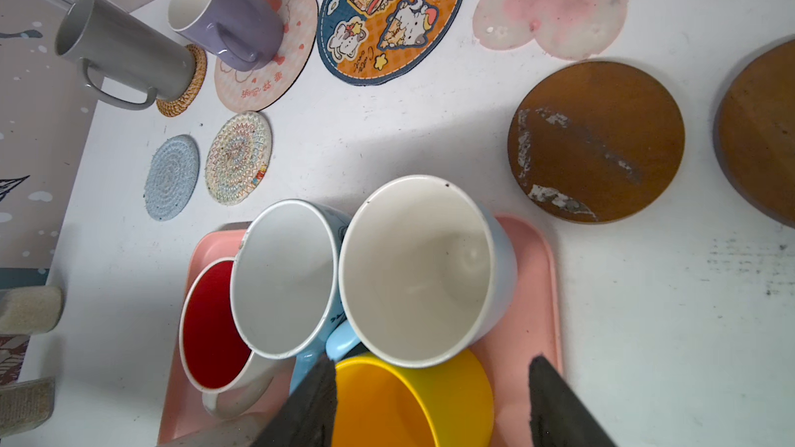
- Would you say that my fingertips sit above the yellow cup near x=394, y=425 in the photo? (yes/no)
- yes
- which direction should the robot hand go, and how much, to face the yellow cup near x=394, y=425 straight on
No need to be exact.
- 26 mm left, 153 mm down
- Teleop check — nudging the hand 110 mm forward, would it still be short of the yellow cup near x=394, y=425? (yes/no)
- no
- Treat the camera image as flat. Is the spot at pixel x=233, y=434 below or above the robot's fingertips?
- below
